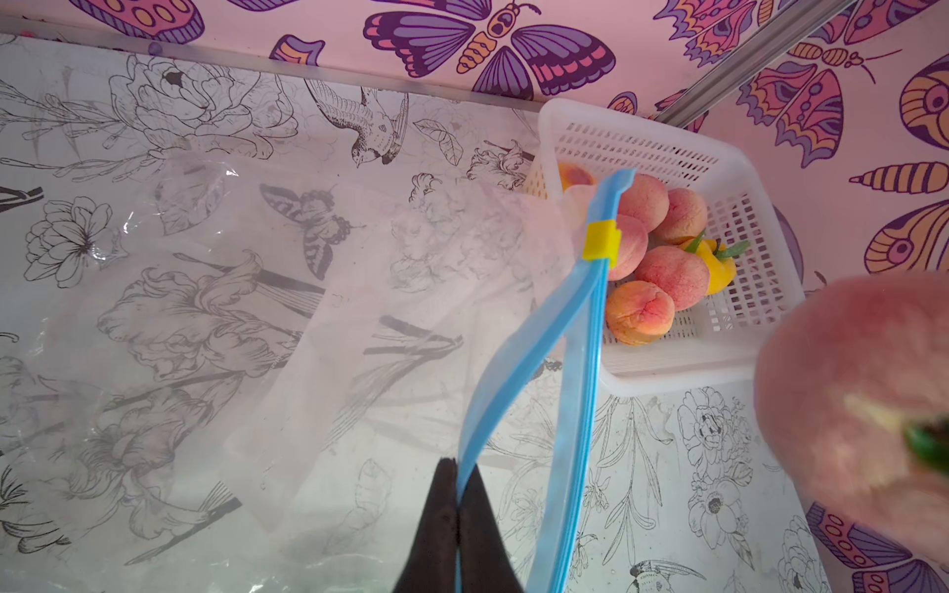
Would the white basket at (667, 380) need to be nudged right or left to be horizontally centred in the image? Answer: Left.
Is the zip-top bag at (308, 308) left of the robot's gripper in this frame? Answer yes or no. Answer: Yes.
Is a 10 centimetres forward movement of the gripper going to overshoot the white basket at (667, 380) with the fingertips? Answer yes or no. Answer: No.
